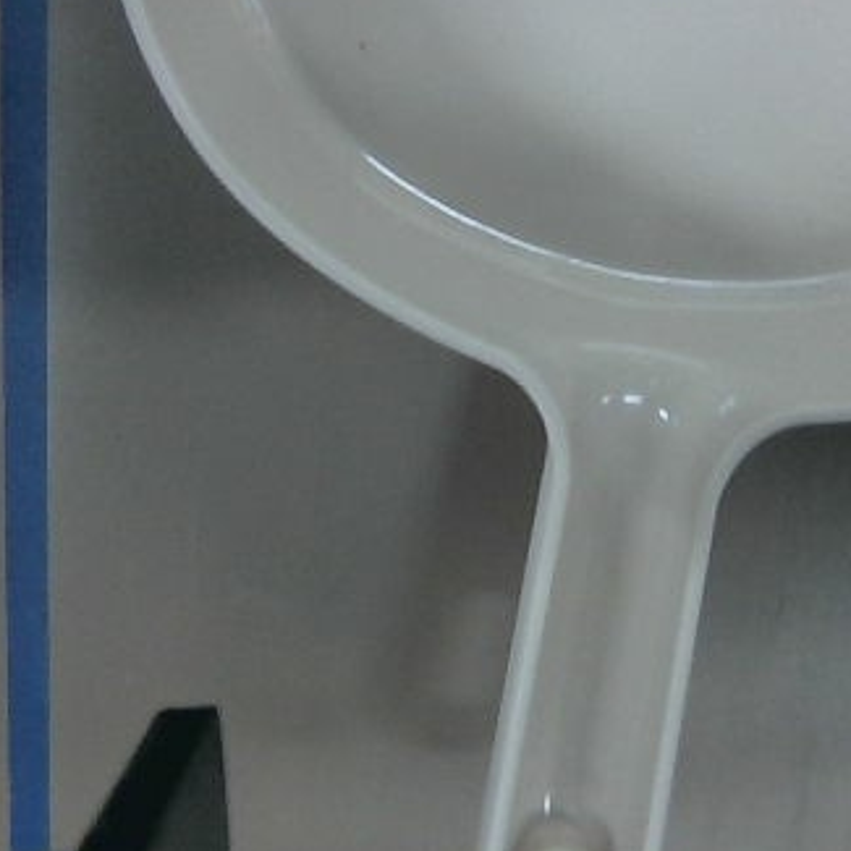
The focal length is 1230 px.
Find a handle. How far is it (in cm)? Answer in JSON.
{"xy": [642, 454], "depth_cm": 21.8}
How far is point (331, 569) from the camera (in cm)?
28.8
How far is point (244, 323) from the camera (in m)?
0.27
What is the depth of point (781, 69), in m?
0.26
